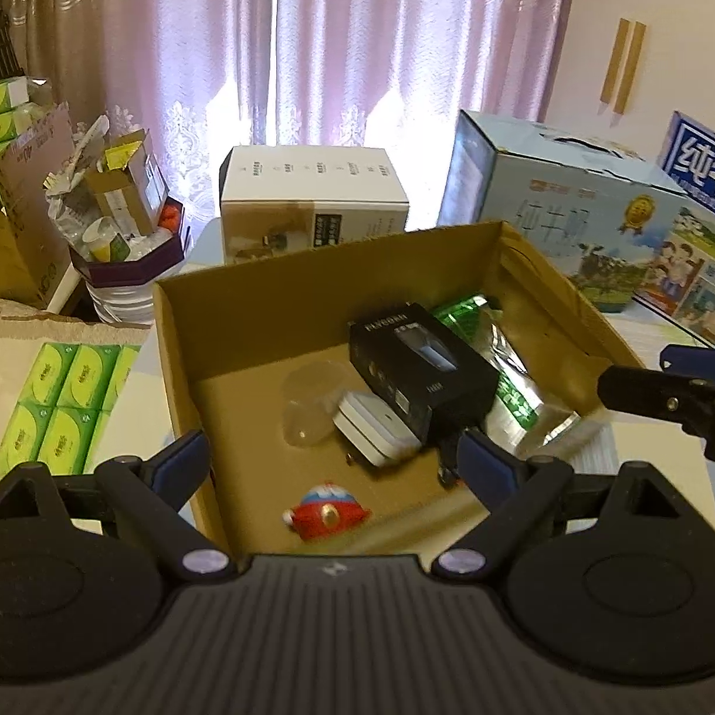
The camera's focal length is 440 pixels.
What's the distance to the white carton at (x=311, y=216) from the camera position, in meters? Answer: approximately 0.394 m
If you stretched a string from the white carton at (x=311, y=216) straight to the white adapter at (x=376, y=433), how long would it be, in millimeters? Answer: approximately 204 mm
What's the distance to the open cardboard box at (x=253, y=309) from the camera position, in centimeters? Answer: approximately 35.9 cm
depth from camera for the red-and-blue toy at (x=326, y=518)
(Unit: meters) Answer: approximately 0.263 m
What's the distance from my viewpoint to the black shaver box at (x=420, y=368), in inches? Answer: approximately 14.0 in
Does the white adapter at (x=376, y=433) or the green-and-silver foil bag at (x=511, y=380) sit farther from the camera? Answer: the green-and-silver foil bag
